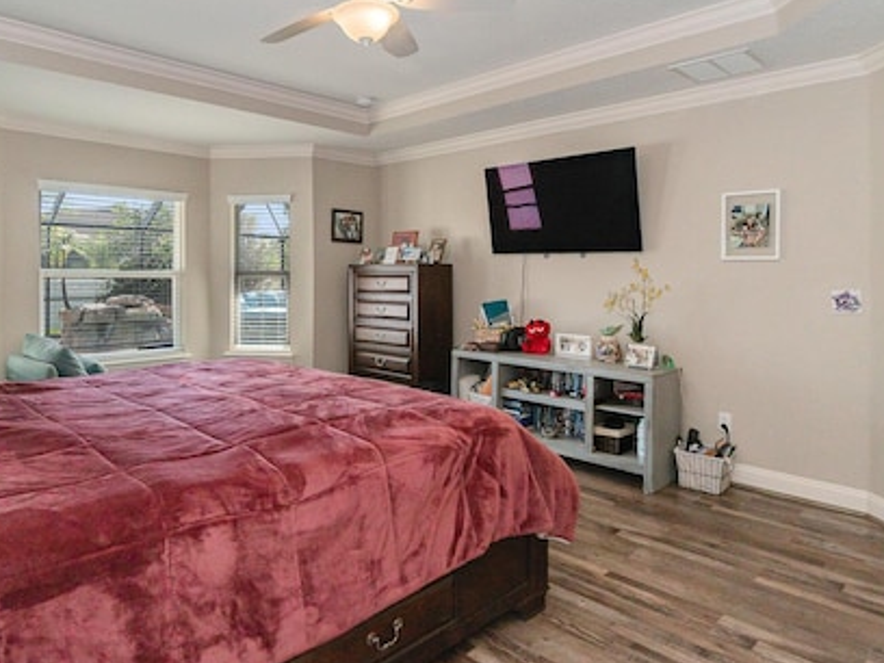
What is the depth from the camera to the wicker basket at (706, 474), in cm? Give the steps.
Edges: (675, 467), (732, 478)
Physical size across the line of sight ≈ 35.0 cm
Apparent size = sqrt((732 - 675)^2 + (478 - 467)^2) = 58 px
Focal length ≈ 600 px
Distance from the camera = focal length * physical size / apparent size = 600 * 35.0 / 58 = 362.1 cm
